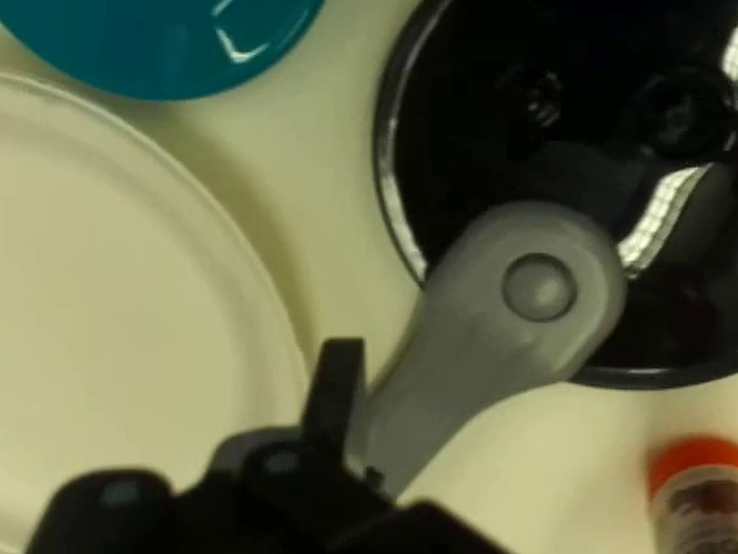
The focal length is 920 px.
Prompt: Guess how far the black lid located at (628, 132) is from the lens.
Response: Roughly 0.208 metres

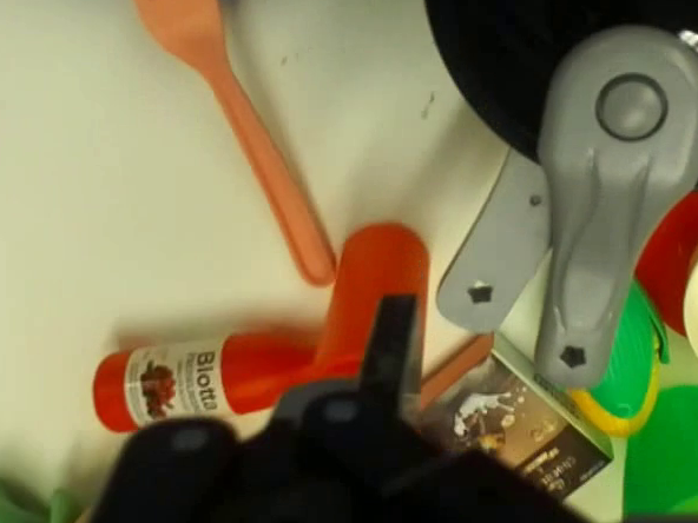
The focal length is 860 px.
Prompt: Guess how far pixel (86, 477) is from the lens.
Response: Roughly 0.411 metres

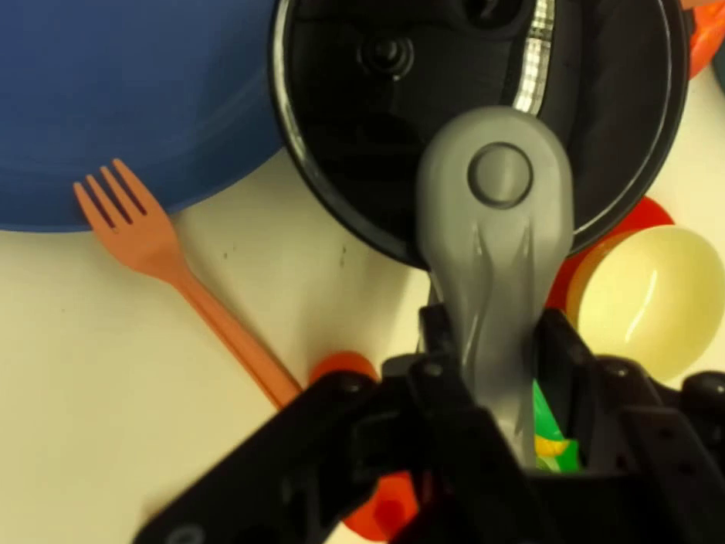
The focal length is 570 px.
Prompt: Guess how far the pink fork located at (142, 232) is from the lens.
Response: Roughly 0.218 metres

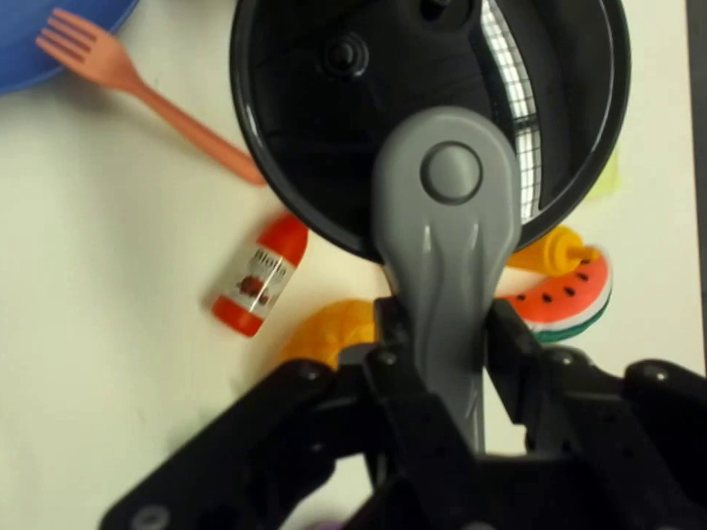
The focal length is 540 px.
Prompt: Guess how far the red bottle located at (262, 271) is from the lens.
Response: Roughly 0.332 metres

